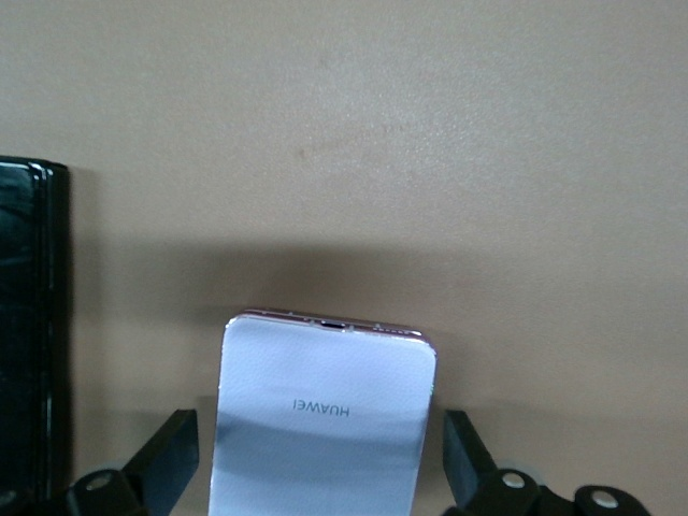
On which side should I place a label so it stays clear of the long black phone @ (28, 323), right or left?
right
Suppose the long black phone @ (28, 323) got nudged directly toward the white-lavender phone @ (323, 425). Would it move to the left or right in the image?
right
